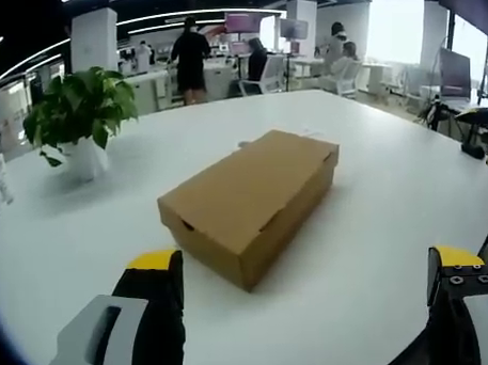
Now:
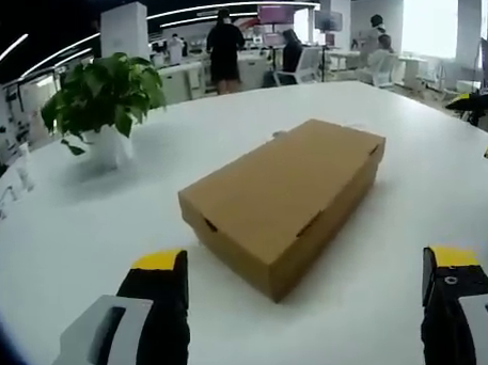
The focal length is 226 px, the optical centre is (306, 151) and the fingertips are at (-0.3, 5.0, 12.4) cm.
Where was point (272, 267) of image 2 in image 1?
[242, 257]
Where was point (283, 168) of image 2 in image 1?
[247, 175]
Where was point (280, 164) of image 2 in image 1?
[244, 172]
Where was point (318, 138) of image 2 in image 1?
[279, 147]
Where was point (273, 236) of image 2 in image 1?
[241, 232]
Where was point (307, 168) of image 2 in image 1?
[267, 175]
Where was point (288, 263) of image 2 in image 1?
[256, 254]
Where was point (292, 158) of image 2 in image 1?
[254, 167]
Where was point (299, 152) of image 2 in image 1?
[261, 161]
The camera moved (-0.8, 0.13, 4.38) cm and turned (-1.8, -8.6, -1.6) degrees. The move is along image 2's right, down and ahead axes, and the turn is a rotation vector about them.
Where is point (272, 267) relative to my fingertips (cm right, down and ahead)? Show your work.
In image 1: (242, 257)
Lens distortion: large, but it has little effect on this depth
Without the rotation = (242, 257) rotated by (1.8, 8.6, 1.6) degrees = (275, 244)
Parallax in y = 244 - 267 = -23 px
Pixels from centre = 244 - 151 = 93 px
Depth = (focal length * move down - pixels from centre * move ahead) / parallax = (226 * 0.13 - 93 * 4.38) / (-23) = (29.38 - 407.34) / (-23) = -377.96 / (-23) = 16.4 cm
Right of the camera ~ -2.7 cm
Down from the camera ~ 9.3 cm
From the fingertips = (right, down, depth) - fingertips = (-2.7, 9.3, 16.4) - (-0.3, 5.0, 12.4) = (-2.4, 4.3, 4.0) cm
Between the fingers? no
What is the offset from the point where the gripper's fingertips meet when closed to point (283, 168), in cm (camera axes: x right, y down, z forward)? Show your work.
In image 1: (247, 175)
Lens distortion: small
Without the rotation = (247, 175) rotated by (1.8, 8.6, 1.6) degrees = (282, 166)
Parallax in y = 166 - 168 = -2 px, too small to triangulate
Depth ~ 29.3 cm
Right of the camera = (x - centre x) * depth / focal length = (283 - 306) * 29.3 / 226 = -3.0 cm
Down from the camera = (y - centre y) * depth / focal length = (168 - 151) * 29.3 / 226 = 2.2 cm
From the fingertips = (right, down, depth) - fingertips = (-3.0, 2.2, 29.3) - (-0.3, 5.0, 12.4) = (-2.7, -2.8, 16.9) cm
Between the fingers? no
